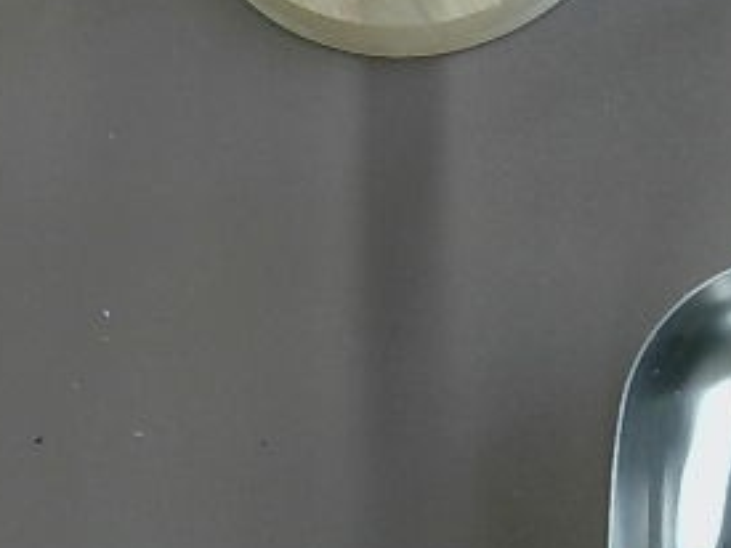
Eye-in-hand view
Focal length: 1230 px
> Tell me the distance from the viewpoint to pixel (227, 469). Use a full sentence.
The range from the camera to pixel (227, 469) is 37.5 cm.
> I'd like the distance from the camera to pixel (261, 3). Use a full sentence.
From where the picture was taken, pixel (261, 3) is about 40.5 cm away.
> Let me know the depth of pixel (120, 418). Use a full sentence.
The camera sees pixel (120, 418) at a depth of 38.5 cm.
